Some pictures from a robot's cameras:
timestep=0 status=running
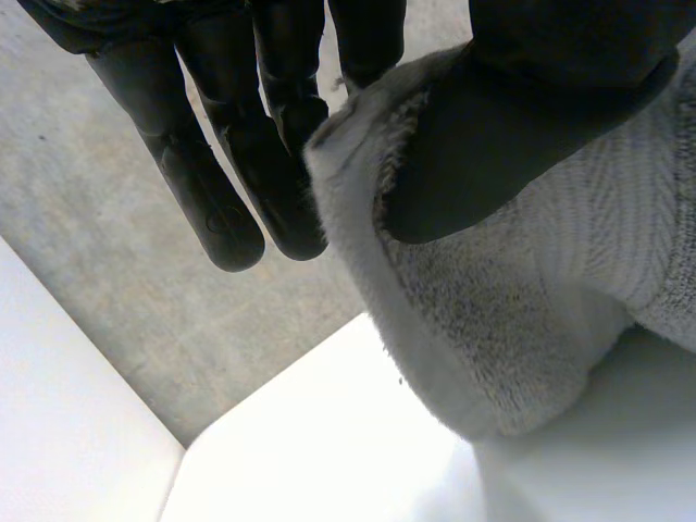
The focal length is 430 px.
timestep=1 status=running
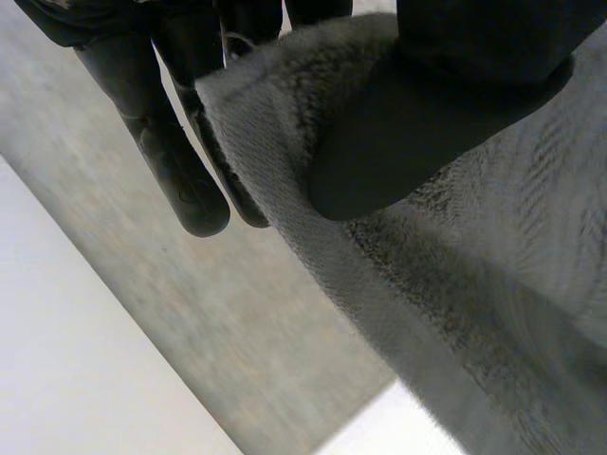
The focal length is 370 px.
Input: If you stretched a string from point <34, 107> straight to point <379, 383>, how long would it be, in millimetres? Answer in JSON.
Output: {"result_mm": 835}
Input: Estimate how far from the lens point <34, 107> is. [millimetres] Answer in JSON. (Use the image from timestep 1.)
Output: {"result_mm": 699}
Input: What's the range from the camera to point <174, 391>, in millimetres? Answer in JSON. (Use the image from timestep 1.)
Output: {"result_mm": 643}
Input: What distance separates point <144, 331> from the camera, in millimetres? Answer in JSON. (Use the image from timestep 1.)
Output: {"result_mm": 684}
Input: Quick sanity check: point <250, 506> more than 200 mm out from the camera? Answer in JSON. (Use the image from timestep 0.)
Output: {"result": true}
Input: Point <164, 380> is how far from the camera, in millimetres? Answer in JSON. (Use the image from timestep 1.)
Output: {"result_mm": 645}
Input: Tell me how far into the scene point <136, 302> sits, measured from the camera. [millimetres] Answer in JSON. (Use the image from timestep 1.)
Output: {"result_mm": 687}
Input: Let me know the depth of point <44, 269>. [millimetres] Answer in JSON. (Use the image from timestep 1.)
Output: {"result_mm": 648}
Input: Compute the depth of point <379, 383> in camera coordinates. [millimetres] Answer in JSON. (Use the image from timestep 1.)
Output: {"result_mm": 696}
